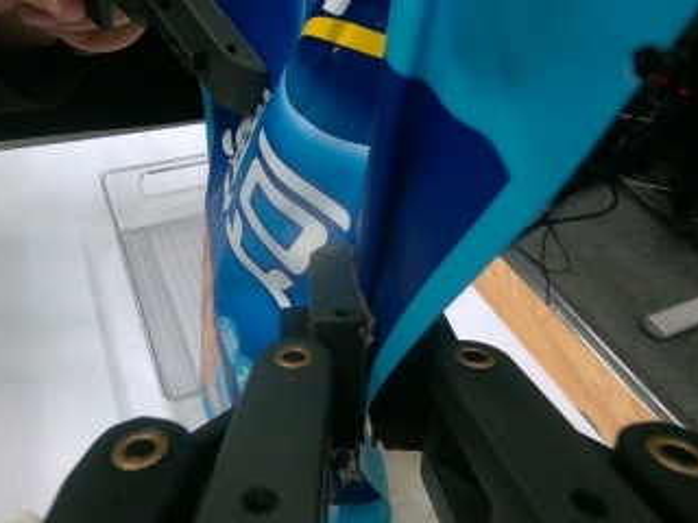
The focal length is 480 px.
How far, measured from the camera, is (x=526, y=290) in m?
0.553

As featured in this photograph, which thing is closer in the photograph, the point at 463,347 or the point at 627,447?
the point at 627,447

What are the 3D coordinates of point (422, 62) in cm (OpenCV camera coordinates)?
(1.0, -2.7, 6.6)

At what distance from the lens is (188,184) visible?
53.6 centimetres

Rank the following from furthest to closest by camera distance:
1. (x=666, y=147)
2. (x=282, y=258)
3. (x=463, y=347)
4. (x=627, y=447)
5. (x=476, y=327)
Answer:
(x=666, y=147)
(x=476, y=327)
(x=282, y=258)
(x=463, y=347)
(x=627, y=447)

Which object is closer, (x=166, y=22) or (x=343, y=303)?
(x=343, y=303)

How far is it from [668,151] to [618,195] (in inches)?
8.34

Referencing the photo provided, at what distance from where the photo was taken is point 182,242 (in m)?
0.493

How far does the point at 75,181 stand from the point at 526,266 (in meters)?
1.320

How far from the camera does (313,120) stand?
10.6 cm

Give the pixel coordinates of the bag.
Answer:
[371,164]

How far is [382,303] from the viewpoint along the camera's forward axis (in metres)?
0.083

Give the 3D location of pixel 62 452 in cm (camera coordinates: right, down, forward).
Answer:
(-21.2, 14.2, 33.2)

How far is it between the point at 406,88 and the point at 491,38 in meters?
0.018

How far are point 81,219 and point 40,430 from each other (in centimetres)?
24.0

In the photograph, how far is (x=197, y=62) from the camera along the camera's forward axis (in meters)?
0.142

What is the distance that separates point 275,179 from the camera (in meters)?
0.134

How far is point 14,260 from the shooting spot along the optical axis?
442mm
